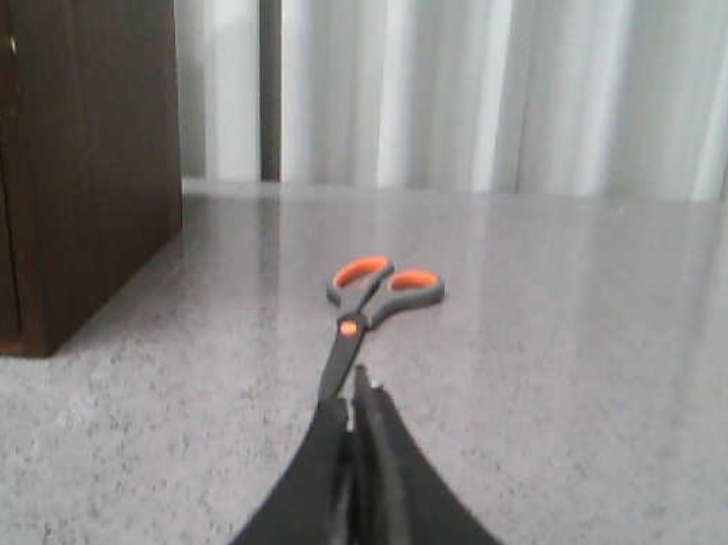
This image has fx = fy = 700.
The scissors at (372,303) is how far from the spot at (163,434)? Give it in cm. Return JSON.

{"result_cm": 17.4}

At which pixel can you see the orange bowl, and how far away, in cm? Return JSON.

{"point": null, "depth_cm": null}

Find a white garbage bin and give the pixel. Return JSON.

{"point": null}

